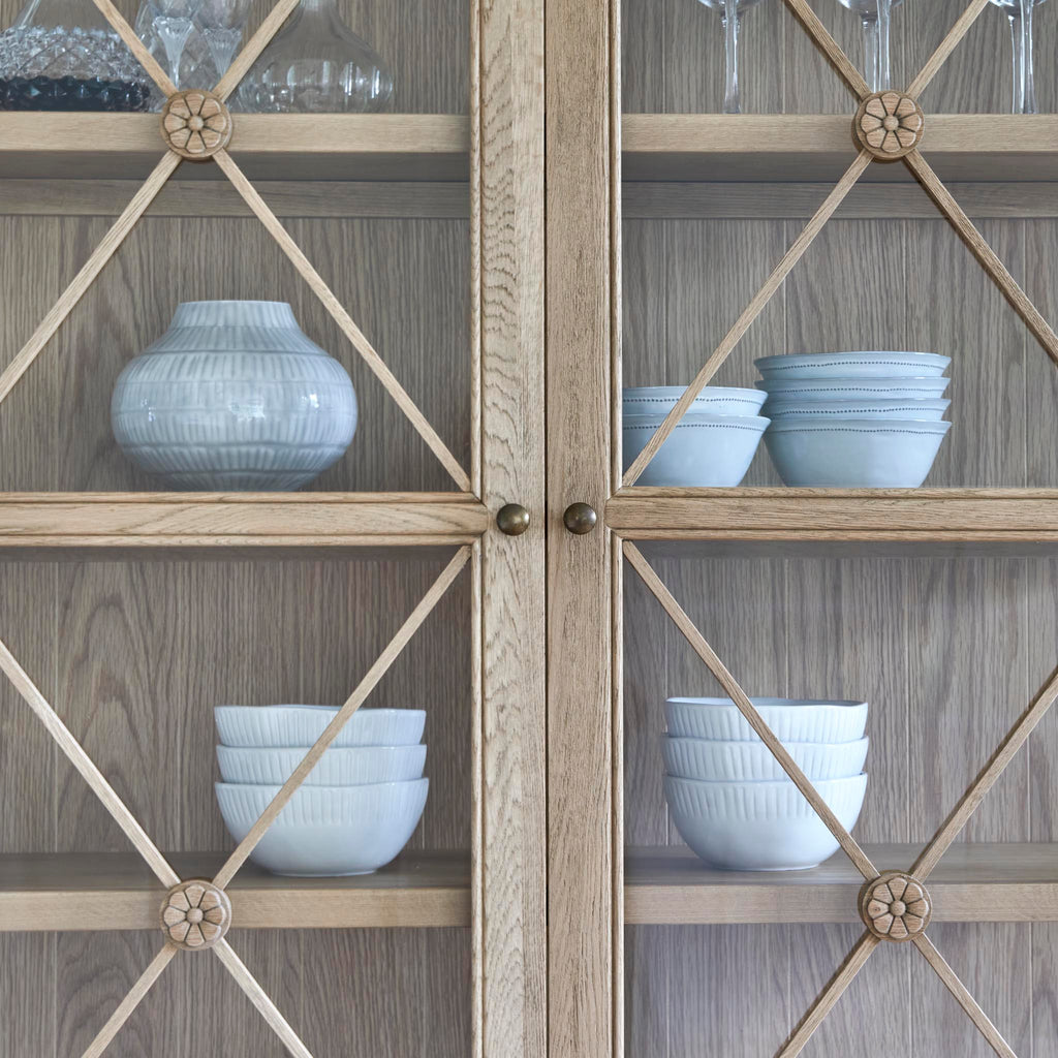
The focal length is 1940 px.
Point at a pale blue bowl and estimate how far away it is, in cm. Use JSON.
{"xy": [854, 450], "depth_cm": 149.5}
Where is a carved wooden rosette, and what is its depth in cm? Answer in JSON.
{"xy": [195, 915], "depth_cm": 146.0}
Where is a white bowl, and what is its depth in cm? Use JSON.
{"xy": [325, 826], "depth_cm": 147.6}
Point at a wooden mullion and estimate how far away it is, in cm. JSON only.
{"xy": [343, 318], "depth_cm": 147.9}
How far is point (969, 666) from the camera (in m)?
1.49
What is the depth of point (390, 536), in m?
1.48
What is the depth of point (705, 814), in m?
1.47
